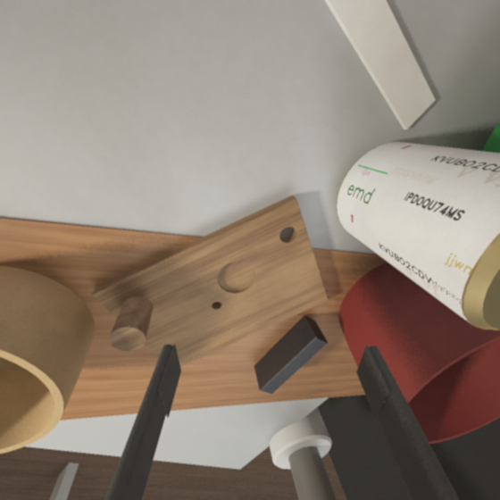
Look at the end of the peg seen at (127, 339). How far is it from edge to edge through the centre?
about 0.02 meters
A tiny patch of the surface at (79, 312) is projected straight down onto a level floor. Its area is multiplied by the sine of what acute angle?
about 4 deg
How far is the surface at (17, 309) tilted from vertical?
about 2 deg
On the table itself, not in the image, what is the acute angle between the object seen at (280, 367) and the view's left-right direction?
about 52 deg
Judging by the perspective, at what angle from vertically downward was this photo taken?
about 31 deg
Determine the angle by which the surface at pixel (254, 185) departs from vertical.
about 90 deg
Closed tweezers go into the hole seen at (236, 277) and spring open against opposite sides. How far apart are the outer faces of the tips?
about 0.03 meters
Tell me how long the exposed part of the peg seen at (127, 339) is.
about 0.03 meters
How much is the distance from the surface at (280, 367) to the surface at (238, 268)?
about 0.11 meters
